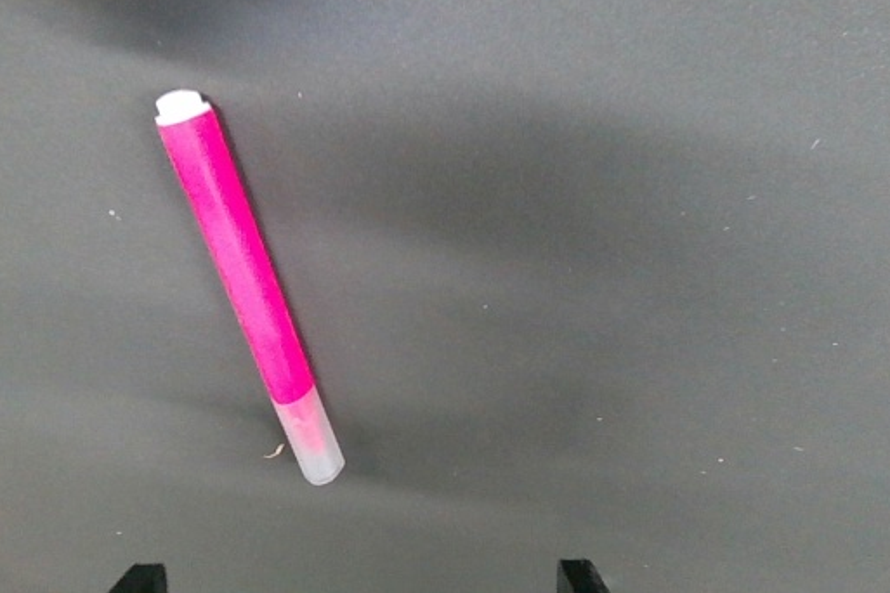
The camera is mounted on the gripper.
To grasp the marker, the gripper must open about 0.015 m.
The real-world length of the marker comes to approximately 0.133 m.
